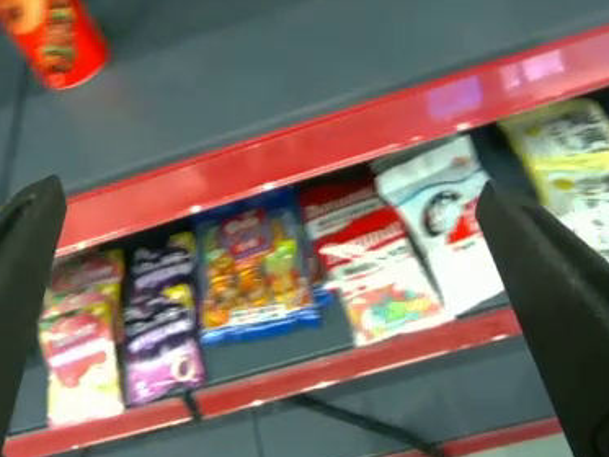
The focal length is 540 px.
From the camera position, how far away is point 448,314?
721 millimetres

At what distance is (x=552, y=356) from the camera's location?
0.350ft

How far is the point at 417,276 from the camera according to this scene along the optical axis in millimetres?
730

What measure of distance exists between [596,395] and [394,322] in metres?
0.63

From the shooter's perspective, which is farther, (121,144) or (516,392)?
(516,392)

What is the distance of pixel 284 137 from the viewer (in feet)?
1.24

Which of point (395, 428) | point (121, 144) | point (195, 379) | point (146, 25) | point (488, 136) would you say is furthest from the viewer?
point (395, 428)

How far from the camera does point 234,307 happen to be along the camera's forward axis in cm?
73.8

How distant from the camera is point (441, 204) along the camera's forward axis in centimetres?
75.6

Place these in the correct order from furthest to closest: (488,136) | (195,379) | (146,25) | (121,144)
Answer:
(488,136)
(195,379)
(146,25)
(121,144)

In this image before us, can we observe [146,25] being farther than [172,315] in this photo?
No

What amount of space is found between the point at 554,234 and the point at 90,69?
0.45 m

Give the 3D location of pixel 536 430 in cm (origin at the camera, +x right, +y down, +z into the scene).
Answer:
(41.4, 36.6, 104.0)

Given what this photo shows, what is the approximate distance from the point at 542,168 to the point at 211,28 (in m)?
0.54

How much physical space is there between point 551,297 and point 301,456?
40.28 inches

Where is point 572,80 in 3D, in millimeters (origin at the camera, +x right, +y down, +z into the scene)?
(179, -101, 389)

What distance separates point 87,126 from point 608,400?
0.42 m

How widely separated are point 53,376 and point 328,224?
465 mm

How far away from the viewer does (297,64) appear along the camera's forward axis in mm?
413

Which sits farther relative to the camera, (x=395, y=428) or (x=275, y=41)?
(x=395, y=428)

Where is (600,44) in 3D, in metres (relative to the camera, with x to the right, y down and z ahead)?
(0.192, -0.121, 0.379)

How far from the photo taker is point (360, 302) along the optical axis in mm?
727

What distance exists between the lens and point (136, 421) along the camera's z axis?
725mm
